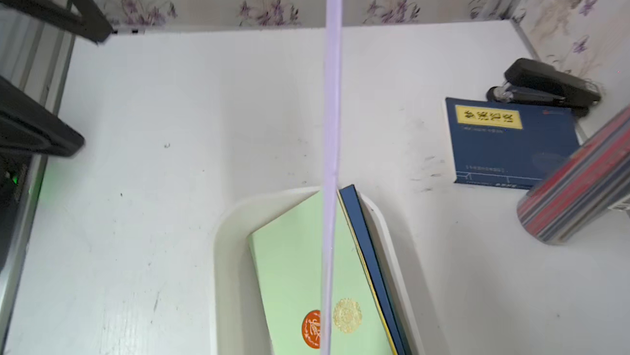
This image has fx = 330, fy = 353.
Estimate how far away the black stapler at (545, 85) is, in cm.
46.7
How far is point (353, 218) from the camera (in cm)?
29.8
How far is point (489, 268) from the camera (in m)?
0.371
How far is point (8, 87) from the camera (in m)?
0.133
